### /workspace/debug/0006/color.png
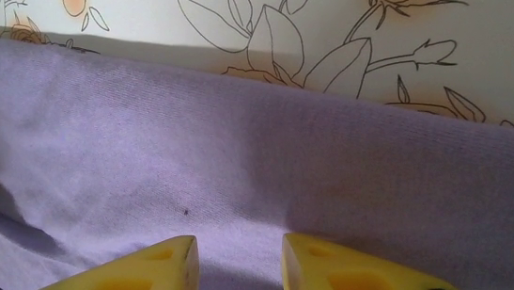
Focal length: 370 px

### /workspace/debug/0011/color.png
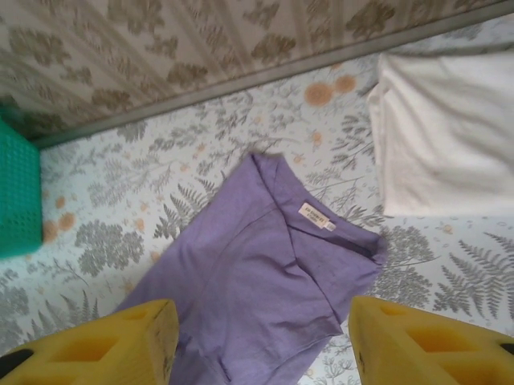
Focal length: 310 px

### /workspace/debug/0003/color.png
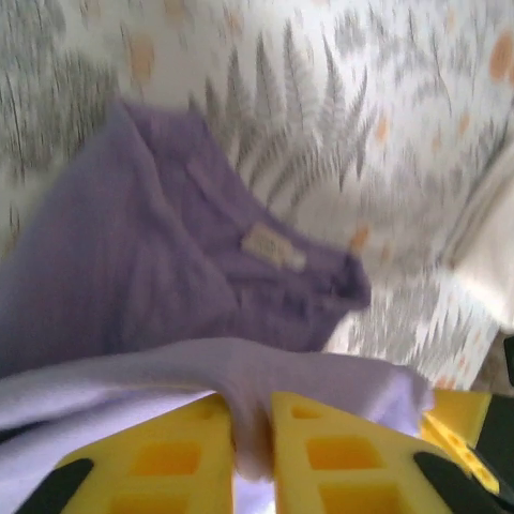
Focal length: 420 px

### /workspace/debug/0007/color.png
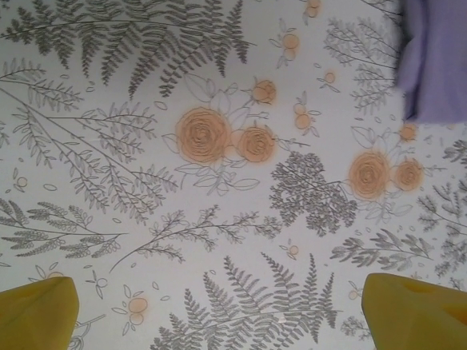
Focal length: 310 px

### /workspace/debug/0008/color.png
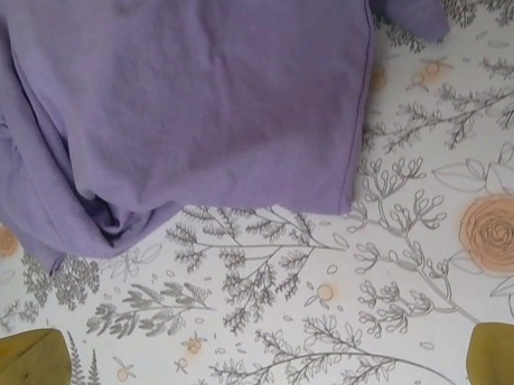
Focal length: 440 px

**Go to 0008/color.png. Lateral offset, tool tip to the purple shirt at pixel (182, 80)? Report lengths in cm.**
Roughly 4.7 centimeters left for the purple shirt at pixel (182, 80).

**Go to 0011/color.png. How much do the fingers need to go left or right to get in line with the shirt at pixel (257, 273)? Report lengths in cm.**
Best guess: 0.2 centimeters left.

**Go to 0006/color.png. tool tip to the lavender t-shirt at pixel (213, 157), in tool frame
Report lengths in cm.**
The lavender t-shirt at pixel (213, 157) is 0.7 centimeters left, 1.7 centimeters up and 1.7 centimeters forward.

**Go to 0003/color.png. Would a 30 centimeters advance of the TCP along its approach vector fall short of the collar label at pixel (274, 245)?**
no

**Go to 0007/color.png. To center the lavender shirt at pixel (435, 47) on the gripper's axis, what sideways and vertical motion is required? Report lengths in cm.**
Shift 17.8 centimeters right and 5.6 centimeters up.

